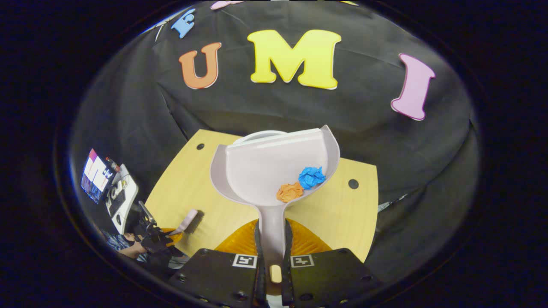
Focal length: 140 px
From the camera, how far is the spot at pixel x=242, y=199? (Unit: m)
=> Roughly 0.181 m.
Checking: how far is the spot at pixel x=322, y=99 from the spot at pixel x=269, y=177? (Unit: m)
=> 0.439 m or so.
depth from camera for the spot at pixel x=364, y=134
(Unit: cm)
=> That's 49.1 cm.
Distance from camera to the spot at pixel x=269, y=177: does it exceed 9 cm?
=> Yes
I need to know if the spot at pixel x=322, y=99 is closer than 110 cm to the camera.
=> Yes
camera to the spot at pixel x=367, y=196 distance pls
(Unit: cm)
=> The camera is 48.1 cm from the spot at pixel x=367, y=196.
